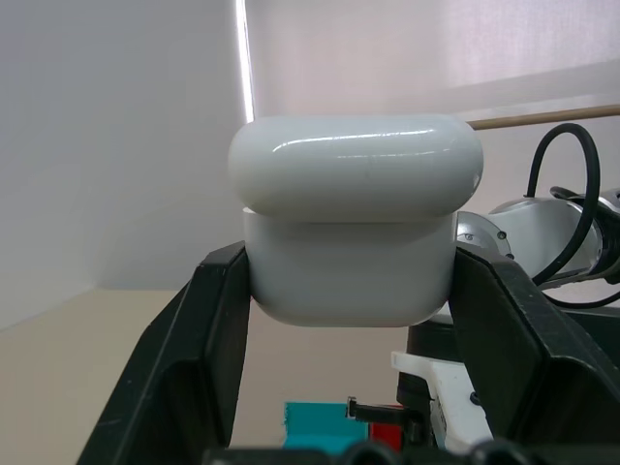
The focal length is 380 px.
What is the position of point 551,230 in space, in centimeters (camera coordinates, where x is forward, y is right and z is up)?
(25.5, 16.3, 0.3)

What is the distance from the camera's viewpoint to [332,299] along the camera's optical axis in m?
0.090

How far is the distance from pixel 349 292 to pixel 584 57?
1042 mm

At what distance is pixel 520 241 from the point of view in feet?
0.824

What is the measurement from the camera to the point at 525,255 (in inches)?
9.84

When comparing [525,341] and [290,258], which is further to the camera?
[290,258]

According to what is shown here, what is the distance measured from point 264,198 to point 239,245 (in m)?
0.027

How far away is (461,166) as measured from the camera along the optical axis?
69mm

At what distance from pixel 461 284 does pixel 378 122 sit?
0.043 m

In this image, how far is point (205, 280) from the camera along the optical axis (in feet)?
0.248

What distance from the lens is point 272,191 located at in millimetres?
73

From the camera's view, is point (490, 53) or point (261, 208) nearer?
point (261, 208)

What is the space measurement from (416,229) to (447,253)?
10 mm

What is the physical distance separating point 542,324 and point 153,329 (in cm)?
6.5

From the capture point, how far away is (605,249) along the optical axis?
0.845ft

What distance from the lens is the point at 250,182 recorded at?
0.244 ft

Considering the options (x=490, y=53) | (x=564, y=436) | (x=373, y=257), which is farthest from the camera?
(x=490, y=53)

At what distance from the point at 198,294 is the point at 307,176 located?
3.0cm

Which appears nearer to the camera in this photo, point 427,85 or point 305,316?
point 305,316

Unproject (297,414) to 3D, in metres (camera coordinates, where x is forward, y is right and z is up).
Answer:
(0.294, -0.009, -0.140)

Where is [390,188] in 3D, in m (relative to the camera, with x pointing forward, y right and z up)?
(0.071, 0.015, 0.008)

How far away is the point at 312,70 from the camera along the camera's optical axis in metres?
1.024

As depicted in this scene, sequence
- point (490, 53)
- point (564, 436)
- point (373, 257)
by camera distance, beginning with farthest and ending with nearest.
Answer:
point (490, 53), point (373, 257), point (564, 436)
